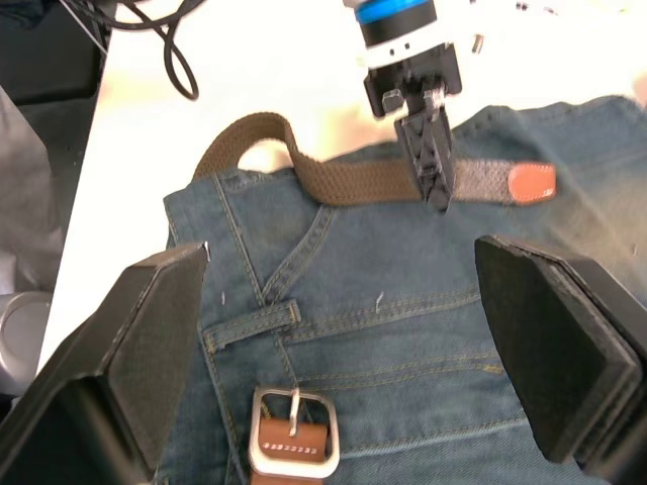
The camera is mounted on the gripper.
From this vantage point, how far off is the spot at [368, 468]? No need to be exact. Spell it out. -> Nineteen centimetres.
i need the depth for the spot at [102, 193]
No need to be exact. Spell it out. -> Twenty-six centimetres.
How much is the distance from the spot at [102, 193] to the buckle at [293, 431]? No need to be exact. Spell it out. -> Nineteen centimetres.
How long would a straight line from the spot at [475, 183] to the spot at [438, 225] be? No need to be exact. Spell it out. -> Four centimetres.
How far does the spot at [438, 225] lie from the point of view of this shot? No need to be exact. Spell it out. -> Twenty-seven centimetres.
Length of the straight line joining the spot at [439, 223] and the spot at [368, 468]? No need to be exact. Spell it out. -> Fifteen centimetres.
